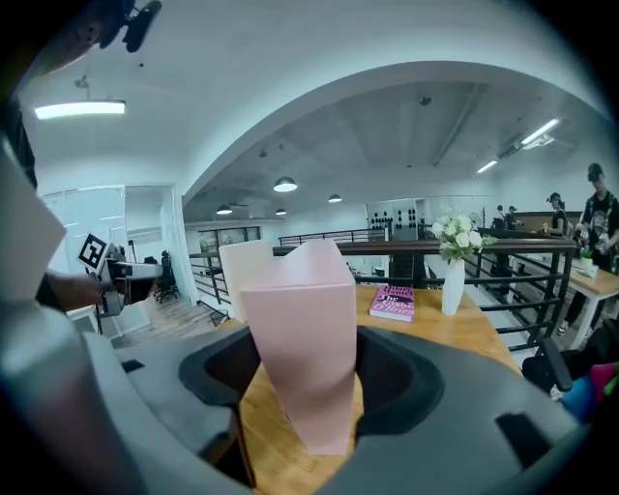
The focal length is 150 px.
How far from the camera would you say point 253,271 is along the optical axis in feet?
1.980

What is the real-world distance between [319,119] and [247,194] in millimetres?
4478

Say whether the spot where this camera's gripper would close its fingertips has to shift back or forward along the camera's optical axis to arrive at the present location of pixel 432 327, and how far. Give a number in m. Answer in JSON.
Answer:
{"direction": "forward", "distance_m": 0.263}

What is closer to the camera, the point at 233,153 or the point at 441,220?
the point at 441,220

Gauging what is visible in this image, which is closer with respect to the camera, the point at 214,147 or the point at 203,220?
the point at 214,147

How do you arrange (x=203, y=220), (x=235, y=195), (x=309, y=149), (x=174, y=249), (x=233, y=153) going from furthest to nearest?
(x=235, y=195) → (x=203, y=220) → (x=309, y=149) → (x=174, y=249) → (x=233, y=153)

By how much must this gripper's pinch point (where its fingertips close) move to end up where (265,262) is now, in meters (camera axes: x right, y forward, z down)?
(-0.193, 0.556, -0.012)

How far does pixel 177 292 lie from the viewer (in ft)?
9.538

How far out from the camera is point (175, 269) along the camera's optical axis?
2486 millimetres

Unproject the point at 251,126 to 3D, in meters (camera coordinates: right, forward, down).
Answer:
(-0.513, 1.025, -1.159)

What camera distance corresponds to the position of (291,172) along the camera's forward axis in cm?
490.1

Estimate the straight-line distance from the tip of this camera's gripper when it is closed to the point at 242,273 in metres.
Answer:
0.517

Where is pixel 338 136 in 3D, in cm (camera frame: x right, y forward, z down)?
(75.6, 312.7, -301.2)

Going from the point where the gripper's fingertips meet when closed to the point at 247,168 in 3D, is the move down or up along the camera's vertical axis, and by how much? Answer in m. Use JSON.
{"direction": "up", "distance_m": 2.696}

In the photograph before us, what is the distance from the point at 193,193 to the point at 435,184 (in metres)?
7.551

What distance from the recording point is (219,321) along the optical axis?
152.5 cm

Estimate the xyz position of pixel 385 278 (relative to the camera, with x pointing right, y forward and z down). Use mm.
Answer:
(477, 840, 157)

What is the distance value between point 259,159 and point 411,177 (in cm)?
557.8

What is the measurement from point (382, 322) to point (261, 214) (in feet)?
19.377

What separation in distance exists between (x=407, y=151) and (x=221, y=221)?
720.6 centimetres

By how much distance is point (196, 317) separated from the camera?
1.876 metres

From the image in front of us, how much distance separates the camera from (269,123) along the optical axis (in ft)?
3.332

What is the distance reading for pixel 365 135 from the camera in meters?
3.092

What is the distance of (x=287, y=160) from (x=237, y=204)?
2519 mm

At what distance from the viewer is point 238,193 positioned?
558.9 centimetres

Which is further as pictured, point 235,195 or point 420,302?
point 235,195

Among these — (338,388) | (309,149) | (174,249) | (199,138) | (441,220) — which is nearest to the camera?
(338,388)
